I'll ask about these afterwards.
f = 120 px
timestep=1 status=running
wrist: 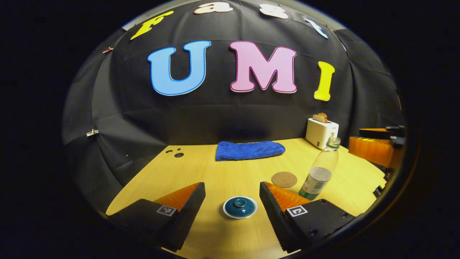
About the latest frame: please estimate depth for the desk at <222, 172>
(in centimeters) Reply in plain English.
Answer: Along the camera's viewing axis, the desk at <222, 172> is 42.4 cm out.
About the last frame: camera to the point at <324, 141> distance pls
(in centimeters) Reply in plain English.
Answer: Seen from the camera, the point at <324, 141> lies at a depth of 46.7 cm.
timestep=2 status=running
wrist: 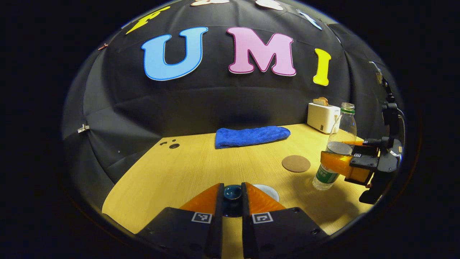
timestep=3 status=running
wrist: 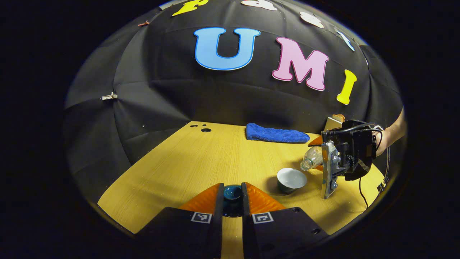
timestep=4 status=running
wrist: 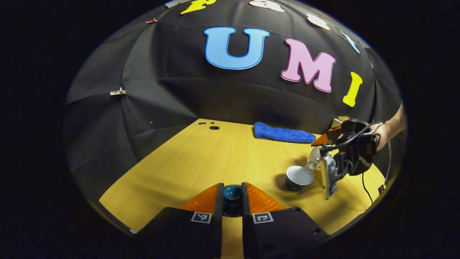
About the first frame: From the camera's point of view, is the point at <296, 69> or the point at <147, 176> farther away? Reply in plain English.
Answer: Of the point at <147, 176> and the point at <296, 69>, the one sitting further away is the point at <296, 69>.
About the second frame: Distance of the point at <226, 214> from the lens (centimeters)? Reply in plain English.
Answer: The point at <226, 214> lies at roughly 9.0 cm from the camera.
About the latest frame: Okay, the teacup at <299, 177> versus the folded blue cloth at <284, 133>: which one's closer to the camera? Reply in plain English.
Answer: Between the teacup at <299, 177> and the folded blue cloth at <284, 133>, the one that comes first in depth is the teacup.
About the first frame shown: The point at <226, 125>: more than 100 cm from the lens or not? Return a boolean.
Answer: false
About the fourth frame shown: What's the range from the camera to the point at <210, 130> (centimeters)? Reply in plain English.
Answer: In camera coordinates, the point at <210, 130> has a depth of 56.5 cm.
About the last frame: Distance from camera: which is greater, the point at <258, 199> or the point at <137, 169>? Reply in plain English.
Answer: Looking at the point at <258, 199> and the point at <137, 169>, the one further back is the point at <137, 169>.
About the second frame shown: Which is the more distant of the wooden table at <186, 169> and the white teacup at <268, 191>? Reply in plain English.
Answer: Between the wooden table at <186, 169> and the white teacup at <268, 191>, the object deeper in the scene is the wooden table.
